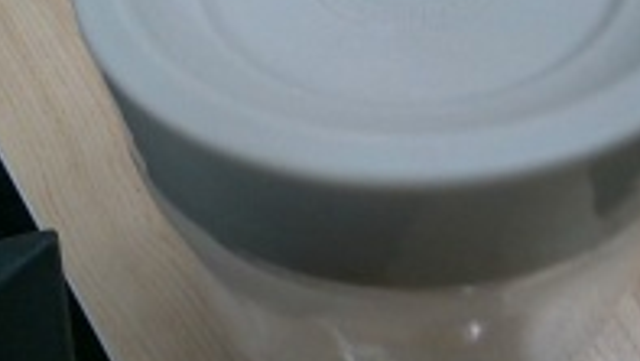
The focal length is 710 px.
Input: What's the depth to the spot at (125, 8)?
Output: 7.8 cm
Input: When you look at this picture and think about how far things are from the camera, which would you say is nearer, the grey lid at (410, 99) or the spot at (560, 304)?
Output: The grey lid at (410, 99)
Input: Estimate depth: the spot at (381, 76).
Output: 7.8 cm
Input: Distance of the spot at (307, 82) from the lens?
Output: 7.8 cm
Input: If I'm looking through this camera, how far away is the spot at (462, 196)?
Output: 6.3 cm
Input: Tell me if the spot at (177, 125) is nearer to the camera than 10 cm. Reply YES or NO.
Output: YES
